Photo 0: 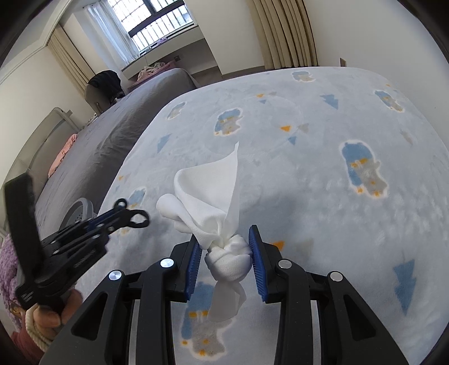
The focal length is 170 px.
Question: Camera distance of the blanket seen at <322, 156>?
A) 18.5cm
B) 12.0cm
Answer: A

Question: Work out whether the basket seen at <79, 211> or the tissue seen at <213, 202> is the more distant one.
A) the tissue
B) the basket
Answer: B

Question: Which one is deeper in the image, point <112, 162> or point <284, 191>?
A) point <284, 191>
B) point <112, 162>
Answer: B

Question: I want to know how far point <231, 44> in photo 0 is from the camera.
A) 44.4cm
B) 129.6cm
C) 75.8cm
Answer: B

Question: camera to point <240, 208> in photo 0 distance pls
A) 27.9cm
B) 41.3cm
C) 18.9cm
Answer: C

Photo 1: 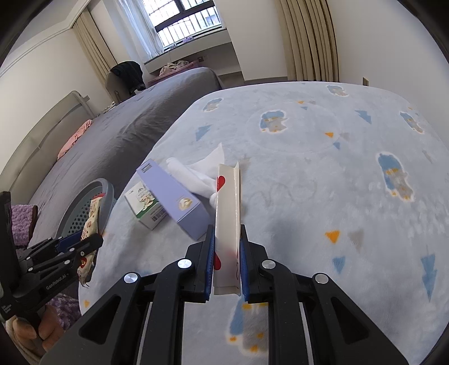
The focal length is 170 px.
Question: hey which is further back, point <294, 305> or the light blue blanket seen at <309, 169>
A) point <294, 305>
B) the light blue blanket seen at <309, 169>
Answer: B

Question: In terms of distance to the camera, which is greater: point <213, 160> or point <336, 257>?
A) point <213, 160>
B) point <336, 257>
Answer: A

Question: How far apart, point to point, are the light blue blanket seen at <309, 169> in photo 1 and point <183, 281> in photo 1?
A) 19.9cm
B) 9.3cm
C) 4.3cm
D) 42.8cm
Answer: A

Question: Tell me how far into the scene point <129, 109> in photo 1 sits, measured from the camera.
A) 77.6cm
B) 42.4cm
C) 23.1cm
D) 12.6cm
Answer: A

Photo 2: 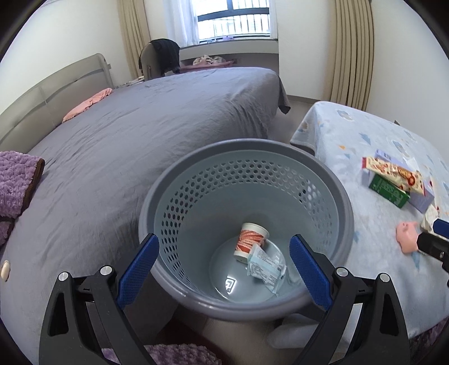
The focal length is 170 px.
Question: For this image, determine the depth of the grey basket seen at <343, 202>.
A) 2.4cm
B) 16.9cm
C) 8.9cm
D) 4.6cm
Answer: B

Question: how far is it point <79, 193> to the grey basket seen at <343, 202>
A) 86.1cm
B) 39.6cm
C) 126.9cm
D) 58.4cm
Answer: B

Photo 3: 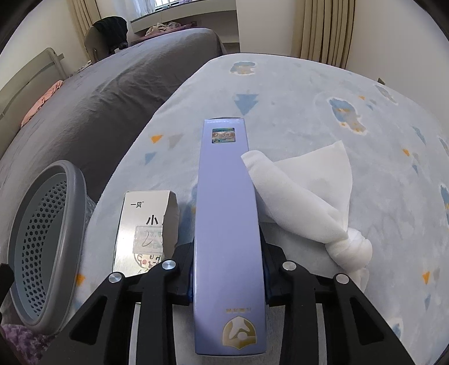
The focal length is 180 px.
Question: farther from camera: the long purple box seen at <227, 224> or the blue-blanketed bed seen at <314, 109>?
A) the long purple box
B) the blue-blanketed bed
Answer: B

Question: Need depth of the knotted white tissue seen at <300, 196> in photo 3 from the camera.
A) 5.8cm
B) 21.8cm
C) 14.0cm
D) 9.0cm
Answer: D

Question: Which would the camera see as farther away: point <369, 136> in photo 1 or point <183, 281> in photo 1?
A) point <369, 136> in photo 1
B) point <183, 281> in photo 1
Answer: A

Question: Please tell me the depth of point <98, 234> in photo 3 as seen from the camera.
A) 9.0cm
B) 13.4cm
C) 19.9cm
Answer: B

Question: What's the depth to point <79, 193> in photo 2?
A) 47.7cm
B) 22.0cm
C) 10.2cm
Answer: B

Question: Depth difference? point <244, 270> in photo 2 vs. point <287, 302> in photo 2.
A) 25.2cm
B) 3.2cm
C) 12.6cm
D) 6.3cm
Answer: A

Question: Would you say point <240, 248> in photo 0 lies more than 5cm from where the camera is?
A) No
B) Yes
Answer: B

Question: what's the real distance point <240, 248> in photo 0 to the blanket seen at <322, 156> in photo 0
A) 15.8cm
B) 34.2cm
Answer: A

